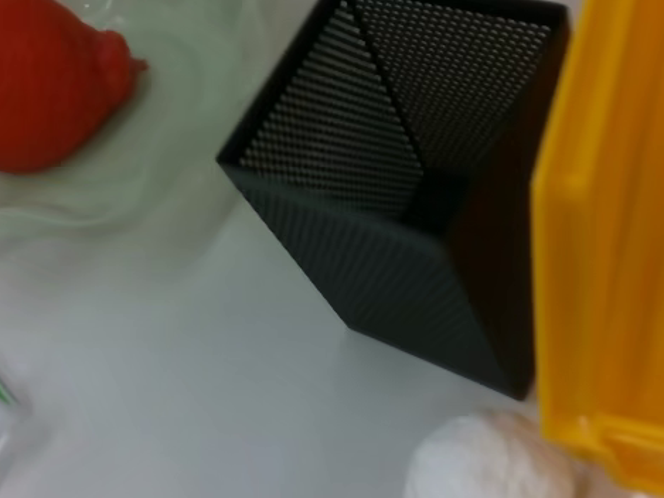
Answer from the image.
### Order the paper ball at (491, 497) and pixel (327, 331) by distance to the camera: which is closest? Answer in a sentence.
In this photo, of the paper ball at (491, 497) and pixel (327, 331), the one closer to the camera is the paper ball at (491, 497).

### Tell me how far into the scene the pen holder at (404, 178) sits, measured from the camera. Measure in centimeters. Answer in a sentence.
Seen from the camera, the pen holder at (404, 178) lies at a depth of 31.3 centimeters.

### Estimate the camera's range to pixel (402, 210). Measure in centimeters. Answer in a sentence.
In this image, the depth of pixel (402, 210) is roughly 32.0 centimeters.

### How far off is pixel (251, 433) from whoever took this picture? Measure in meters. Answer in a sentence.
The estimated depth of pixel (251, 433) from the camera is 0.305 meters.

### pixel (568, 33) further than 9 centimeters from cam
Yep

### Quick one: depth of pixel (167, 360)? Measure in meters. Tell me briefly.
The camera sees pixel (167, 360) at a depth of 0.333 meters.

